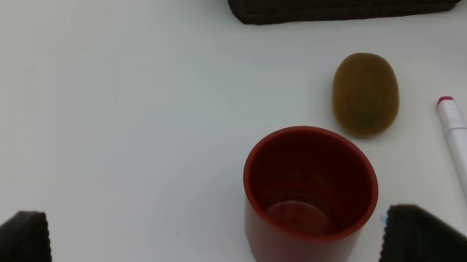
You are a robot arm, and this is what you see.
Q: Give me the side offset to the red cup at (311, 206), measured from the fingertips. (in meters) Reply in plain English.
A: I need to move sideways to line up with the red cup at (311, 206), and the move is 0.083 m right.
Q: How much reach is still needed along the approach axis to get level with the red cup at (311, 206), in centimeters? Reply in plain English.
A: Measured along the approach axis, the fingertips are short of the red cup at (311, 206) by 23.2 cm.
